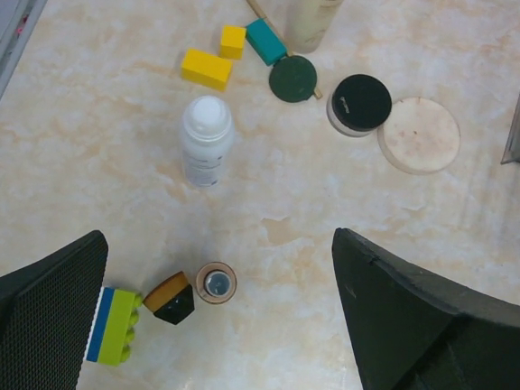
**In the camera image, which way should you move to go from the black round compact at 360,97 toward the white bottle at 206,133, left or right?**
Left.

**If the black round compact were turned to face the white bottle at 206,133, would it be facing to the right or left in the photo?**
Left.

